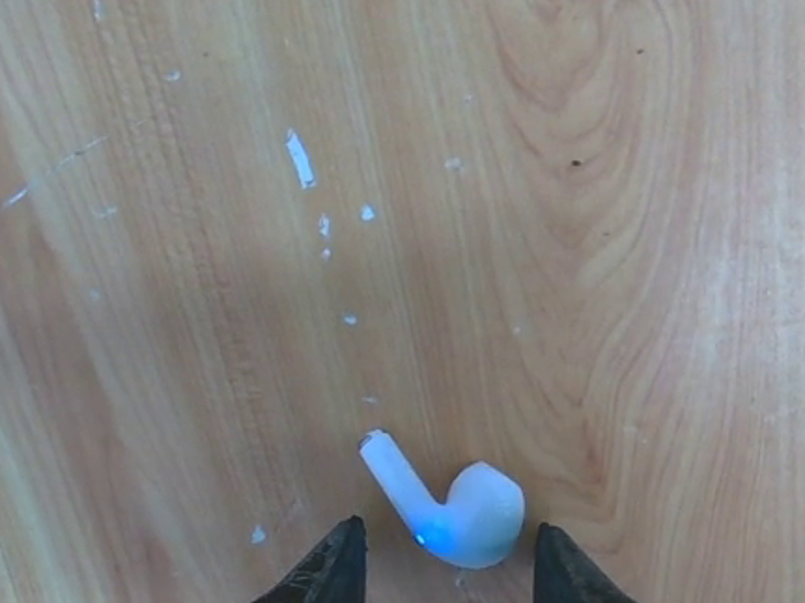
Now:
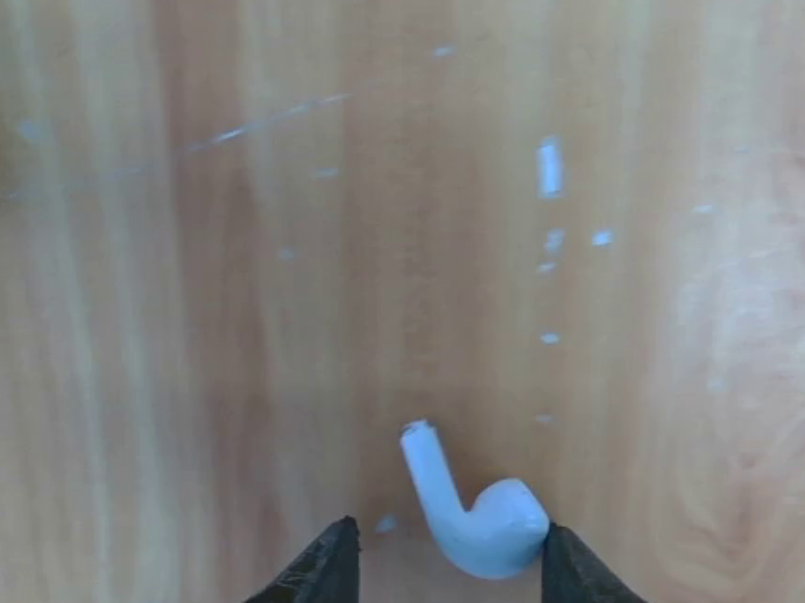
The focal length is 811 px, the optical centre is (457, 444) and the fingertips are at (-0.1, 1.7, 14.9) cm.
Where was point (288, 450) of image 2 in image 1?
[151, 481]
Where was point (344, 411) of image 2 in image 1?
[189, 432]
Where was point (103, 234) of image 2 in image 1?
out of view
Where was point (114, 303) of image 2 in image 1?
out of view
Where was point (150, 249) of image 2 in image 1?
out of view
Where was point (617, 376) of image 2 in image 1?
[422, 342]
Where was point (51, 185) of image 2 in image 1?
out of view
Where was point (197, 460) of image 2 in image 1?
[73, 510]
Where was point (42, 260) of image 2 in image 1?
out of view
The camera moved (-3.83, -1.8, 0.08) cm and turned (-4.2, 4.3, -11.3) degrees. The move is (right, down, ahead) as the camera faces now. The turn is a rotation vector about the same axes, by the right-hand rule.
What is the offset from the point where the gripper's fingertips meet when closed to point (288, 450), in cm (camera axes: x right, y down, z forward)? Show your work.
Same point in image 1: (151, 481)
Lens distortion: small
Corrected for the turn = (151, 481) rotated by (4.2, -4.3, 11.3) degrees = (83, 353)
Shift in x = 83 - 288 = -205 px
Pixels from centre = 83 - 457 = -374 px
Depth = (focal length × move right - pixels from centre × move ahead) / shift = (811 × (-3.83) - (-374) × 0.08) / (-205) = (-3106.13 - (-29.92)) / (-205) = -3076.21 / (-205) = 15.0 cm
Right of the camera = (x - centre x) × depth / focal length = (288 - 457) × 15.0 / 811 = -3.1 cm
Down from the camera = (y - centre y) × depth / focal length = (450 - 444) × 15.0 / 811 = 0.1 cm
From the fingertips = (right, down, depth) - fingertips = (-3.1, 0.1, 15.0) - (-0.1, 1.7, 14.9) = (-3.0, -1.6, 0.1) cm
Between the fingers? maybe
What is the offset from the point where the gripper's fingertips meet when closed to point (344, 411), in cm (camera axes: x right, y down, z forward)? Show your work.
Same point in image 1: (189, 432)
Lens distortion: small
Corrected for the turn = (189, 432) rotated by (4.2, -4.3, 11.3) degrees = (132, 311)
Shift in x = 132 - 344 = -212 px
Pixels from centre = 132 - 457 = -325 px
Depth = (focal length × move right - pixels from centre × move ahead) / shift = (811 × (-3.83) - (-325) × 0.08) / (-212) = (-3106.13 - (-26)) / (-212) = -3080.13 / (-212) = 14.5 cm
Right of the camera = (x - centre x) × depth / focal length = (344 - 457) × 14.5 / 811 = -2.0 cm
Down from the camera = (y - centre y) × depth / focal length = (411 - 444) × 14.5 / 811 = -0.6 cm
From the fingertips = (right, down, depth) - fingertips = (-2.0, -0.6, 14.5) - (-0.1, 1.7, 14.9) = (-1.9, -2.3, -0.4) cm
Between the fingers? no
